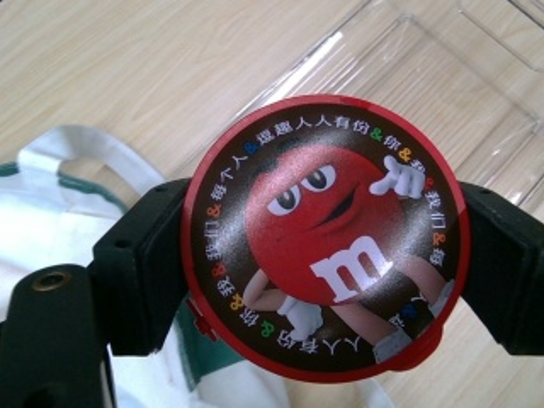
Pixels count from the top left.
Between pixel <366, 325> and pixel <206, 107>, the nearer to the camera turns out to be pixel <366, 325>.
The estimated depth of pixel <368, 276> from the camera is 8 cm.
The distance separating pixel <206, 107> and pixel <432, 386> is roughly 28 cm.
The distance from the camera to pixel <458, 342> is 27 cm.
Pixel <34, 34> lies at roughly 33 cm from the camera.
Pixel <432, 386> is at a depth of 26 cm.
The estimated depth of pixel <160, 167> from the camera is 30 cm.
